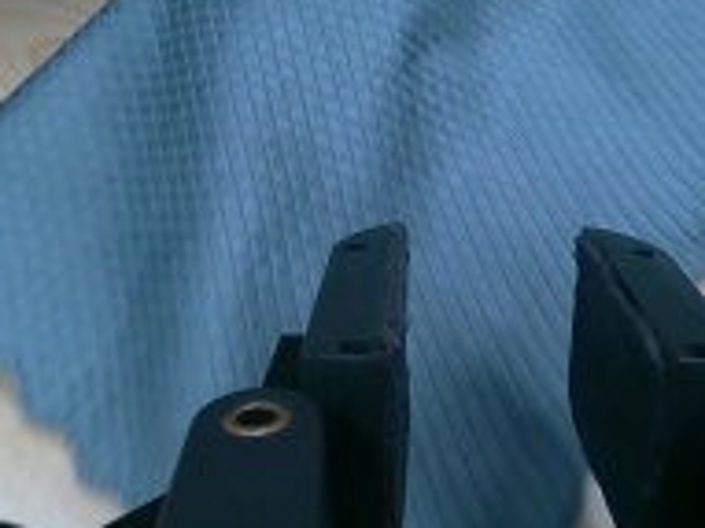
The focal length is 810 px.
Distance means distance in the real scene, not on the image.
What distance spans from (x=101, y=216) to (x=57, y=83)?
0.036 metres

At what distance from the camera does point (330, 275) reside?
8.6 cm

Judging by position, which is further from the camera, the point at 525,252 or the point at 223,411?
the point at 525,252

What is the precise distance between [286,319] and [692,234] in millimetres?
70

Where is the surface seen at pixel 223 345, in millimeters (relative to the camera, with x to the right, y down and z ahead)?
(-18, 11, 114)

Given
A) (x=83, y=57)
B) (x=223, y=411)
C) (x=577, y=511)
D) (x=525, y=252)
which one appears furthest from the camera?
(x=83, y=57)

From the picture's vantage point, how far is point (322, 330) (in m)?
0.077

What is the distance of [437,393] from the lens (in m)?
0.123

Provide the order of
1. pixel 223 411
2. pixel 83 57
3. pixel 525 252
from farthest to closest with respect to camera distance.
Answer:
1. pixel 83 57
2. pixel 525 252
3. pixel 223 411

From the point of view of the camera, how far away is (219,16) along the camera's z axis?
15.5 centimetres

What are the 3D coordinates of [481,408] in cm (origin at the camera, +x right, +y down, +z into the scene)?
(2.0, 2.2, 12.0)

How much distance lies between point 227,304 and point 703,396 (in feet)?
0.229

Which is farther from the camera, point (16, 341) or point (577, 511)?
point (16, 341)

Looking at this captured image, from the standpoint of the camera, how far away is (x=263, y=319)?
0.116 meters

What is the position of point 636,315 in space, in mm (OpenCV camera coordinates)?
(28, 5, 77)

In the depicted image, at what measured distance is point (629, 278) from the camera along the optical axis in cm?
8.3

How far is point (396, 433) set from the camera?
7.8 cm

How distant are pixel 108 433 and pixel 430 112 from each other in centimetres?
7.8

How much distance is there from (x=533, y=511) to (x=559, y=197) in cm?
5.5

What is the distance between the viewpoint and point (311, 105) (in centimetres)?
14.6

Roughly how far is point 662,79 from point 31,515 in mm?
131

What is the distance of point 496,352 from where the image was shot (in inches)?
4.91

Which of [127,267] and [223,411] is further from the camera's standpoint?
[127,267]
